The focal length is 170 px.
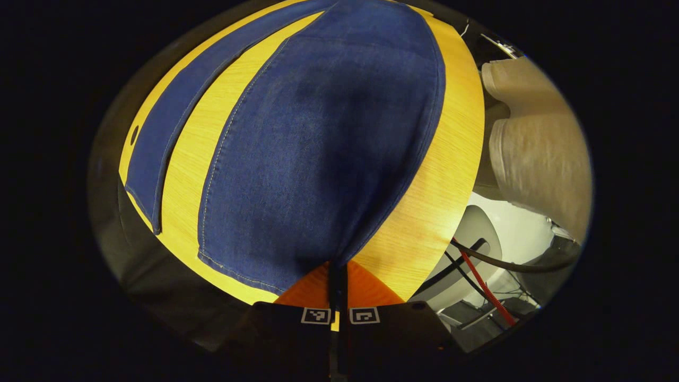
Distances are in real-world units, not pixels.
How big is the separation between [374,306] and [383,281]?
0.057 m

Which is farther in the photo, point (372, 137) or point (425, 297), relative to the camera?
point (425, 297)

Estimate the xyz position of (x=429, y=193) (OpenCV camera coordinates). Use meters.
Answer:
(0.068, 0.000, 0.115)

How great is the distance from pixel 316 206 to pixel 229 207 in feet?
0.244

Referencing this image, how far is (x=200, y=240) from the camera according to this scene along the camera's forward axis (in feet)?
0.380

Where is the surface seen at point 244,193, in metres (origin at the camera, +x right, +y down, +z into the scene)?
(-0.074, -0.001, 0.118)

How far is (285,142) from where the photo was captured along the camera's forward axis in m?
0.116

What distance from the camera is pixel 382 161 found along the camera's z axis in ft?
0.373

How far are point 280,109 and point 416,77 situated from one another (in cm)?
12.4

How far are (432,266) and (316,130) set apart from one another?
15.7 cm

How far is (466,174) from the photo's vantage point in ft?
0.371

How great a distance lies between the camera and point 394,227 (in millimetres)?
117

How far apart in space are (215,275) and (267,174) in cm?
13.5

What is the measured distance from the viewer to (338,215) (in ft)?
0.382

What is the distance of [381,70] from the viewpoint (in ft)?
0.358

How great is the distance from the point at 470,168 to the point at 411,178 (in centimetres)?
6.3

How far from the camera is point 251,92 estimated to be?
0.114 m

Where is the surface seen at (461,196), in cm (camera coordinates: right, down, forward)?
(10.0, 0.2, 11.4)

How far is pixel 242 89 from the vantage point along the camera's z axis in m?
0.115

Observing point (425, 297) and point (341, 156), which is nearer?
point (341, 156)
